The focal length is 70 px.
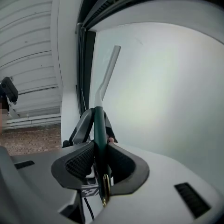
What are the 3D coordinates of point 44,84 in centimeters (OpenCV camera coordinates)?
(-147.6, -60.1, 107.1)

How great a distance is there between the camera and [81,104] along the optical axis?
2.128ft

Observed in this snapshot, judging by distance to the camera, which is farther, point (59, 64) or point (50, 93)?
point (50, 93)

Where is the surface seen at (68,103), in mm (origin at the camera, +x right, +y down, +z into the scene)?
(-656, -127, 926)

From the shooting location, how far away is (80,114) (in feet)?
2.53

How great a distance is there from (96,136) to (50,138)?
6.953 ft

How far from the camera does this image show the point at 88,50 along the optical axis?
0.33 meters

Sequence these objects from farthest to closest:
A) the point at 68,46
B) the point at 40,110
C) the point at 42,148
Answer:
1. the point at 40,110
2. the point at 42,148
3. the point at 68,46

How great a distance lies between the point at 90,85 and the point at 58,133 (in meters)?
1.78

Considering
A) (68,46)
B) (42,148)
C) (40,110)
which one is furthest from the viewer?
(40,110)

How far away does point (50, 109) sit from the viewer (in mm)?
1630

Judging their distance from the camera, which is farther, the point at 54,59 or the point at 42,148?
the point at 42,148

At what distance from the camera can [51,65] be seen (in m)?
0.89

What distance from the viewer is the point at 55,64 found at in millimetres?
851

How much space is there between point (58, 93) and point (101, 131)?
1.90 metres

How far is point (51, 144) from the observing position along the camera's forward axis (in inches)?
51.32

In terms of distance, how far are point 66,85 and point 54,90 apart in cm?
47.2

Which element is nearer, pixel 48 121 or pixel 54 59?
pixel 54 59

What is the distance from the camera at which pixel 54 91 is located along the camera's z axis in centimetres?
131.3

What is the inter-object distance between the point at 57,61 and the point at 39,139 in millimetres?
1943

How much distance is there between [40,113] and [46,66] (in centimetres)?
139.0

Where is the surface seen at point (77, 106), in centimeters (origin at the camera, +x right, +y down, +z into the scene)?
(-50.3, -8.4, 94.5)

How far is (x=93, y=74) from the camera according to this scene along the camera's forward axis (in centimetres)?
46.3
